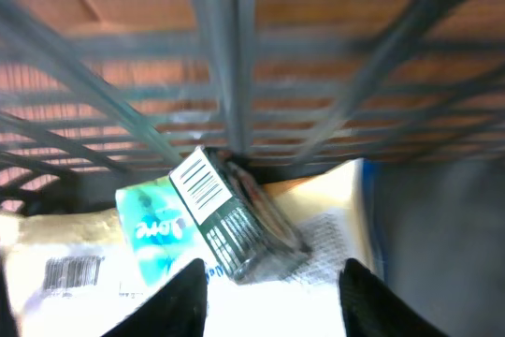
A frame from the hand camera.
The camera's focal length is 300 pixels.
Reading the objects left to right like words in a sentence, does the cream packet at (336, 225) come after or before the teal packet at (153, 231)?
Answer: after
A lid slides in horizontally and hides the white barcode label at (203, 188) only after hiding the cream packet at (336, 225). From which side of the image does it enter: left or right?
Answer: right
A hand reaching in from which edge of the photo is less likely to knock the teal packet at (153, 231), right or left?
Answer: right
